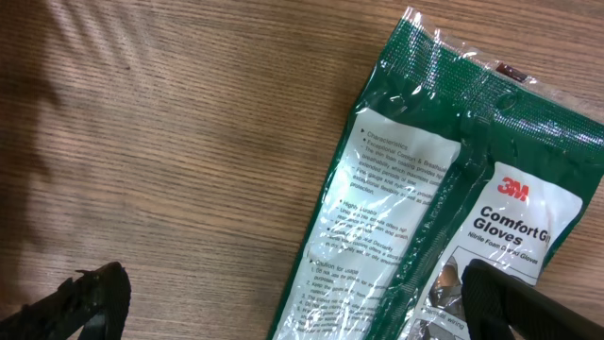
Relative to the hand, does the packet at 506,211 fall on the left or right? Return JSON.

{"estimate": "right"}

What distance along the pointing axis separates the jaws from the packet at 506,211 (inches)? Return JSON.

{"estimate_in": 2}

